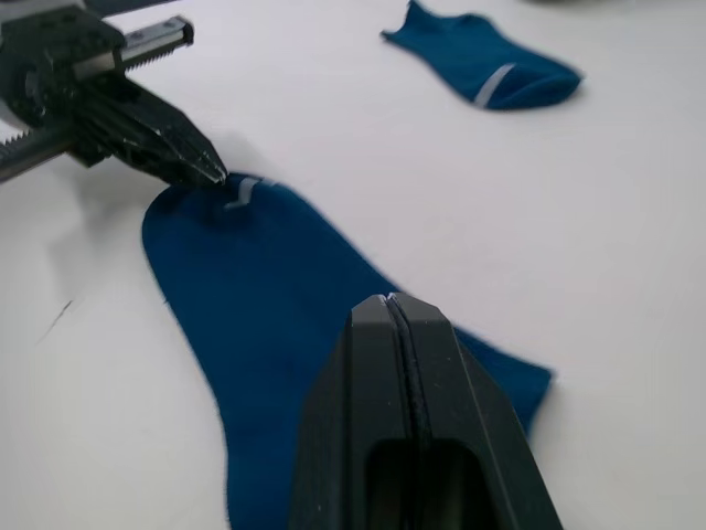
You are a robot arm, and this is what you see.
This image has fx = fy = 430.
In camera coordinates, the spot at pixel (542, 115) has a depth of 24.6 centimeters.
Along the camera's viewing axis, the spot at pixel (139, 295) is 17.8 centimeters out.
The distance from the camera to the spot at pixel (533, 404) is 12.5 centimeters.
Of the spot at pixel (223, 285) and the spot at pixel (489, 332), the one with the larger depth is the spot at pixel (223, 285).
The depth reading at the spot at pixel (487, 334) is 14.6 centimeters.
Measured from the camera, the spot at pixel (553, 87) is 25.9 centimeters away.
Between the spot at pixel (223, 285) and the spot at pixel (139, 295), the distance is 3.8 centimeters.
